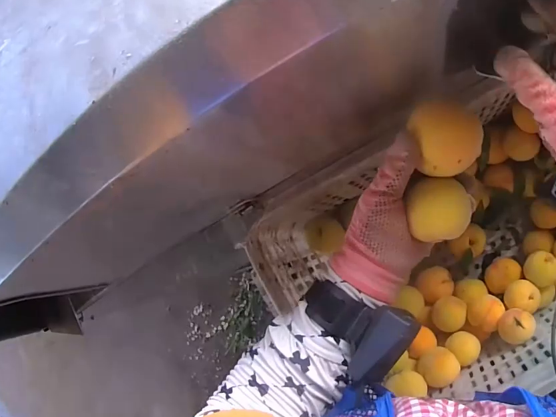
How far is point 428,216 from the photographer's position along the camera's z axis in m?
0.32

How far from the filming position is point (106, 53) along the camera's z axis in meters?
0.20

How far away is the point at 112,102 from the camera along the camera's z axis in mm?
208

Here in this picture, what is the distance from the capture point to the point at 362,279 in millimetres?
333

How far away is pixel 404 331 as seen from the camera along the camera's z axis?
300mm

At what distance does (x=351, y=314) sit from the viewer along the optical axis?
33.0cm

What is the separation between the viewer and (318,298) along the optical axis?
344 millimetres

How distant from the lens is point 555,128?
0.706 feet

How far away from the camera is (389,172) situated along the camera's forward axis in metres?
0.31
